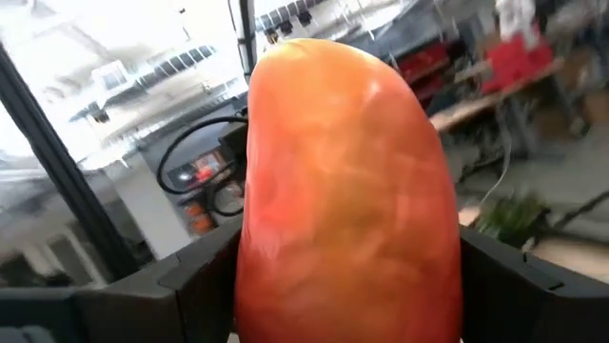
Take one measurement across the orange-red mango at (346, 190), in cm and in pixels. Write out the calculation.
Real size ≈ 5.5 cm
Opposite edges: (245, 190), (453, 190)
Size in pixels = 453 − 245 = 208 px
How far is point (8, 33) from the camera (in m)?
2.875
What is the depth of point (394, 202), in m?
0.071
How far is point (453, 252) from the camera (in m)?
0.075
